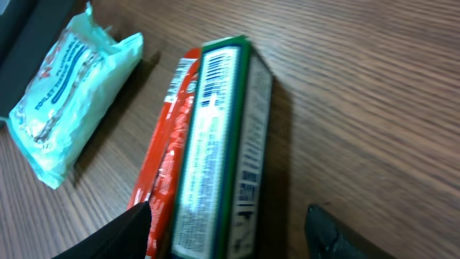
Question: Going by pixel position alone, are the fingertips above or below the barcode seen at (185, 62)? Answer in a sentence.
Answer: In the photo, the fingertips are below the barcode seen at (185, 62).

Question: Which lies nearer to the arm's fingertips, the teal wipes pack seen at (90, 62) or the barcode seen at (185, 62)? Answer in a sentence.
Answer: The barcode — that one's closer.

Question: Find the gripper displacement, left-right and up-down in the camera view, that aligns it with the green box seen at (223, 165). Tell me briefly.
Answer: Approximately 0.1 cm left and 2.4 cm up.

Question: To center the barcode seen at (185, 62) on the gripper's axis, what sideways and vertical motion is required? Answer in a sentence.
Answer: Shift 2.7 cm left and 4.8 cm up.

